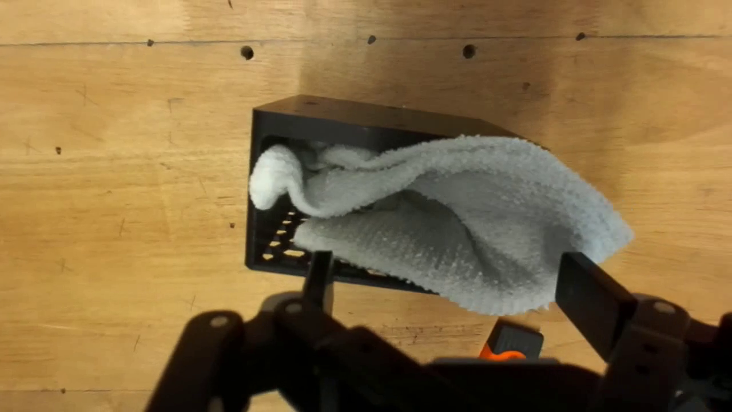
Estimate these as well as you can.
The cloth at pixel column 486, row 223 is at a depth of 0.193 m.
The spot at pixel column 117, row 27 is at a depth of 0.300 m.
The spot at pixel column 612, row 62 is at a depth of 0.300 m.
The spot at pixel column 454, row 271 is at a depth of 0.189 m.
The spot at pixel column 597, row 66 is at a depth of 0.301 m.
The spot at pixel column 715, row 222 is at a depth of 0.335 m.
